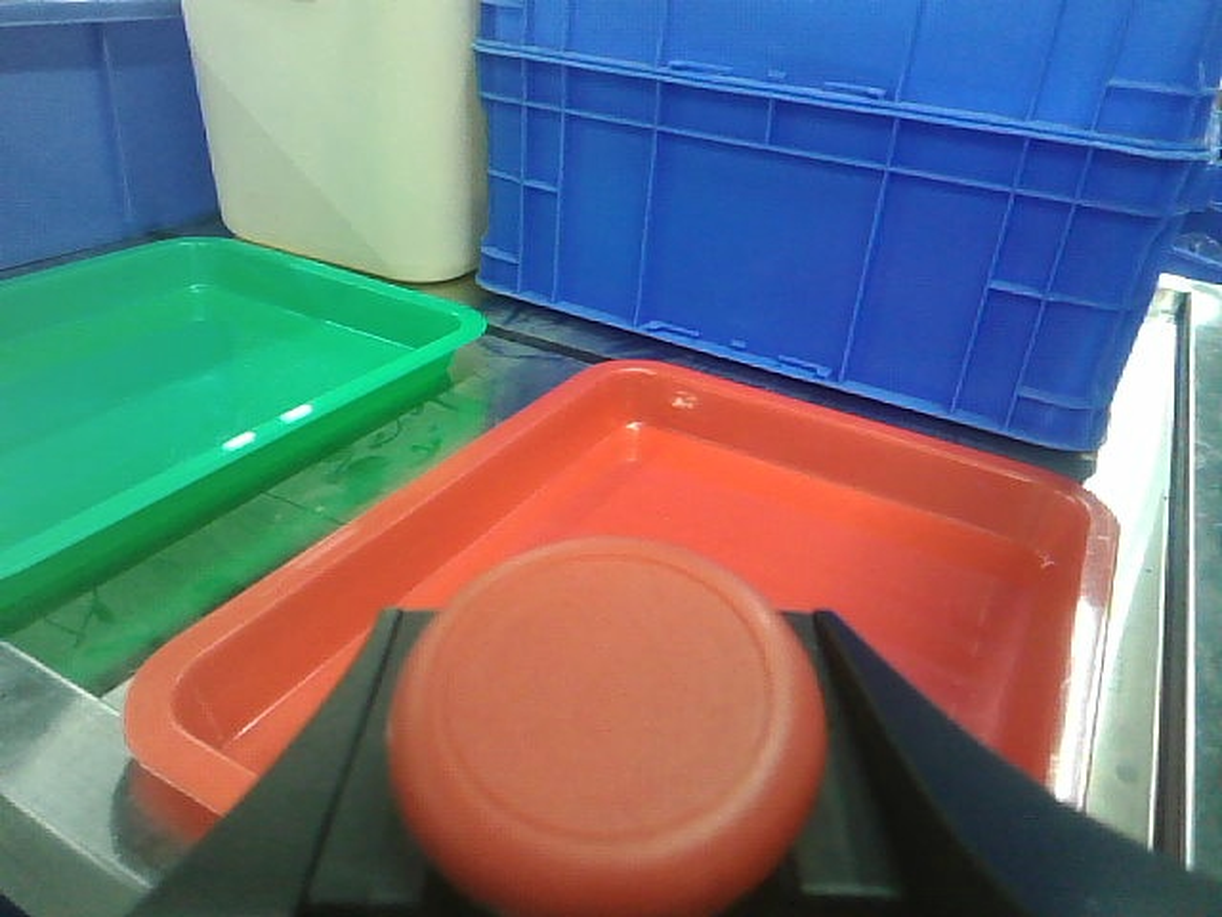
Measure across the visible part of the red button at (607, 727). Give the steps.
Real size ≈ 3.8 cm
Opposite edges: (390, 727), (823, 727)
Size in the image = 823 − 390 = 433 px
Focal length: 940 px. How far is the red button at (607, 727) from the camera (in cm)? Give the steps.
Depth = focal length × real size ÷ size in the image = 940 × 3.8 ÷ 433 = 8.2 cm
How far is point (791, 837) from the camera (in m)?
0.077
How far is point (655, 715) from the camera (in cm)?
8.1
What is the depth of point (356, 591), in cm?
35.0
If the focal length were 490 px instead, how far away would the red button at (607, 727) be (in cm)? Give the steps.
Depth = focal length × real size ÷ size in the image = 490 × 3.8 ÷ 433 = 4.3 cm
